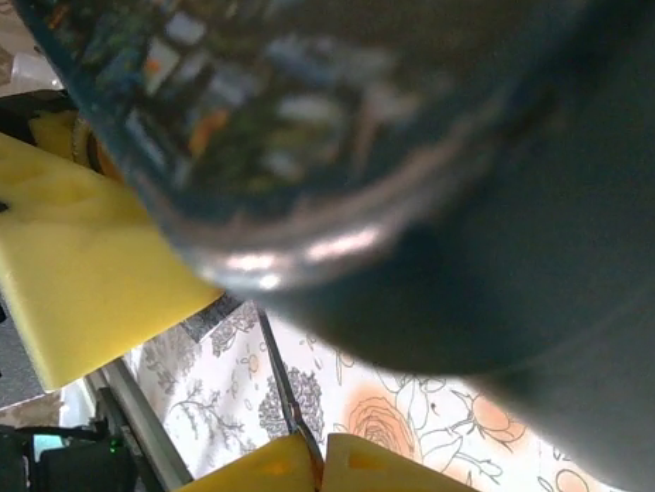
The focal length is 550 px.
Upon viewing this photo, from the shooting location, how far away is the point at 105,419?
484mm

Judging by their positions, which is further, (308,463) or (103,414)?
(103,414)

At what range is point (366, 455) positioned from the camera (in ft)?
0.266

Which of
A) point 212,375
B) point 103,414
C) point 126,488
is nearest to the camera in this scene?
point 212,375

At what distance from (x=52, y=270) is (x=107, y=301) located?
0.010 m

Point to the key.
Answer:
(281, 376)

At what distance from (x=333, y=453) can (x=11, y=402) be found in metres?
0.068

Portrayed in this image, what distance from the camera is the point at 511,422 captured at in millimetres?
155

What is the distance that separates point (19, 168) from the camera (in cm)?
10.2

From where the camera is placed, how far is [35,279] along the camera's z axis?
0.090 meters

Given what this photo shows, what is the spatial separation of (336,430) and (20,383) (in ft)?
0.469

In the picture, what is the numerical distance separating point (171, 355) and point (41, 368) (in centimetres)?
29.2

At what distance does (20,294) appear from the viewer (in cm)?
9.0

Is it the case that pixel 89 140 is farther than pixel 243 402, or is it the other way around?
pixel 243 402

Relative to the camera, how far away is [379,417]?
0.200 meters

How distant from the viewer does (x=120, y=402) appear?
0.480 m

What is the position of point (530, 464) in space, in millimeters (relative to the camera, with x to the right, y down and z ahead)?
(55, 59, 149)

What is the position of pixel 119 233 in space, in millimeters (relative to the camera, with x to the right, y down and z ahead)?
(-35, -2, 91)
